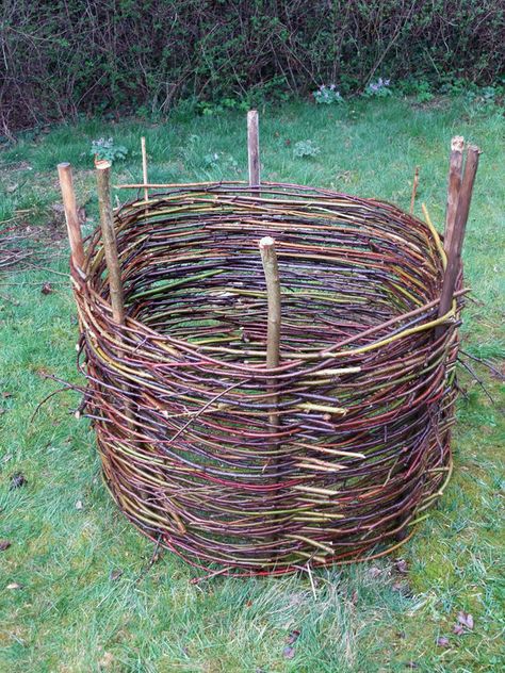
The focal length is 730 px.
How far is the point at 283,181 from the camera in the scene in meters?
5.61

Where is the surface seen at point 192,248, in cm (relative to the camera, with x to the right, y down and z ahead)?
(-28, -40, 334)

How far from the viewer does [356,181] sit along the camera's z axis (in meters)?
5.66

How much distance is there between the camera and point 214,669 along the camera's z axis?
225 cm

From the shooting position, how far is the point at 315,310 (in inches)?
138

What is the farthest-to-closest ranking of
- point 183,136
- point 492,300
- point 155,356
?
point 183,136
point 492,300
point 155,356

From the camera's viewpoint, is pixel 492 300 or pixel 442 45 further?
pixel 442 45

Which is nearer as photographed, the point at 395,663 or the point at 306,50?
the point at 395,663

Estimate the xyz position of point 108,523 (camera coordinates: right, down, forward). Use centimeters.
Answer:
(-55, 72, 279)

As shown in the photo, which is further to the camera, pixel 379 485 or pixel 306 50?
pixel 306 50

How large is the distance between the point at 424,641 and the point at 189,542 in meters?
0.84

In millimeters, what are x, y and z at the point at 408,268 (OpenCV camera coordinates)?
(621, -269, 2902)

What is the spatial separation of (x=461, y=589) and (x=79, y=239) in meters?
1.77

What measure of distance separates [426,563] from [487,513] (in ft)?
1.17

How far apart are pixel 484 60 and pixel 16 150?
14.8ft

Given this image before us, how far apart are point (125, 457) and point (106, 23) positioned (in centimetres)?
491

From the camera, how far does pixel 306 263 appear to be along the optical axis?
3.32m

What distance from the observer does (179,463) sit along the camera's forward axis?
2365mm

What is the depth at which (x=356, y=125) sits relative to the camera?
6.65 metres

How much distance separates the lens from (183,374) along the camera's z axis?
215 centimetres

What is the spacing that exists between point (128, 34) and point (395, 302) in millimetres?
4512

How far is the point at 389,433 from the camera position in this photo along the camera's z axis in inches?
91.9

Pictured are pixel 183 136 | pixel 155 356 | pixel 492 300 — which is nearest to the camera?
pixel 155 356
